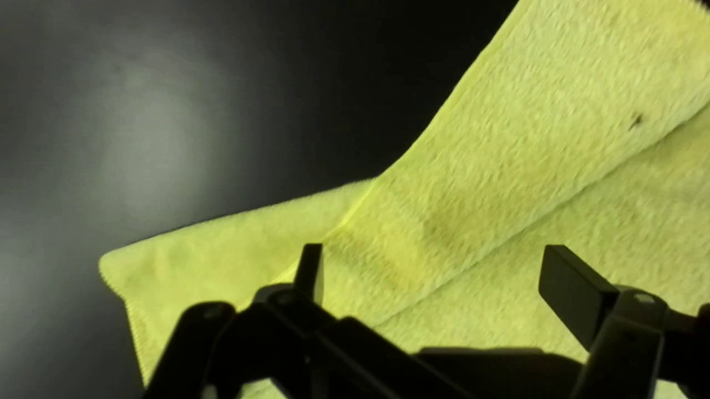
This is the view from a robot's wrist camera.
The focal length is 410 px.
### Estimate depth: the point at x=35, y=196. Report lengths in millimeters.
Looks like 277 millimeters.

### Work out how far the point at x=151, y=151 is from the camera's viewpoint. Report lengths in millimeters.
Its depth is about 254 millimeters.

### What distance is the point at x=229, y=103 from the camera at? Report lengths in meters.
Approximately 0.238 meters.

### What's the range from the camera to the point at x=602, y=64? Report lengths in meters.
That's 0.197 meters.

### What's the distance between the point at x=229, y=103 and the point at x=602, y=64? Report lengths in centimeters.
19.7 centimeters

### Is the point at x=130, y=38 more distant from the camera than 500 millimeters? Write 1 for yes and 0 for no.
0

